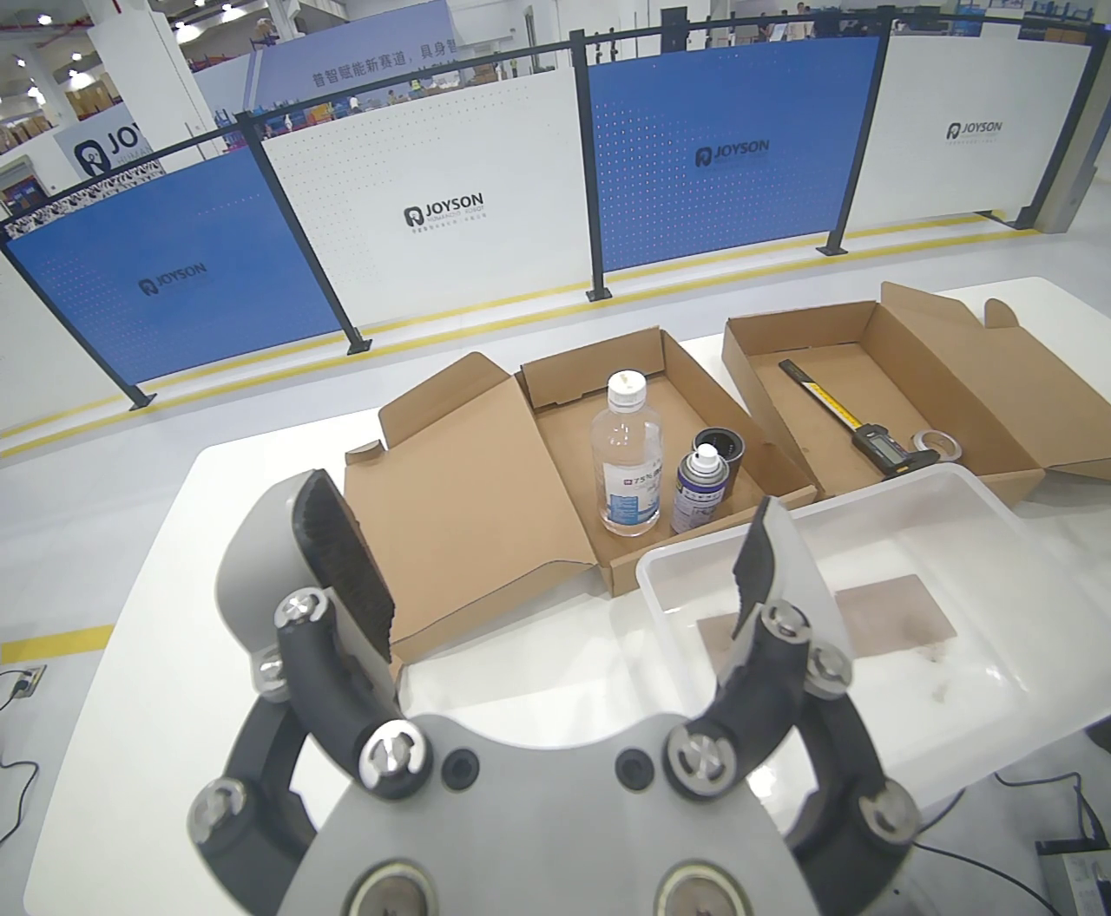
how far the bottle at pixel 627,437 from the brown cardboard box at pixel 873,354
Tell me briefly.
About 46.7 centimeters.
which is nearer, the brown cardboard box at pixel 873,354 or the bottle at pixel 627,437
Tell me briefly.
The bottle.
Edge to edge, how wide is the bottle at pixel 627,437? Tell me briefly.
6.0 centimeters, roughly.
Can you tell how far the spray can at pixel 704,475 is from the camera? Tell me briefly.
The camera is 36.3 centimeters from the spray can at pixel 704,475.
